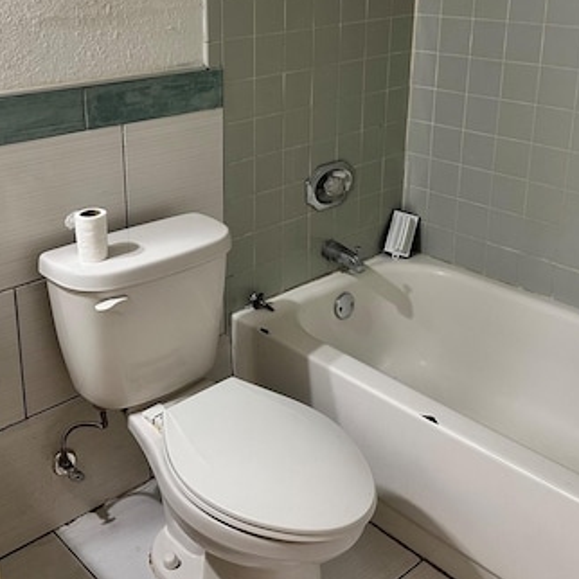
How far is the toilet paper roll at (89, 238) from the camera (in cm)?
160.2
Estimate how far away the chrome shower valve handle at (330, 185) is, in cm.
224.0
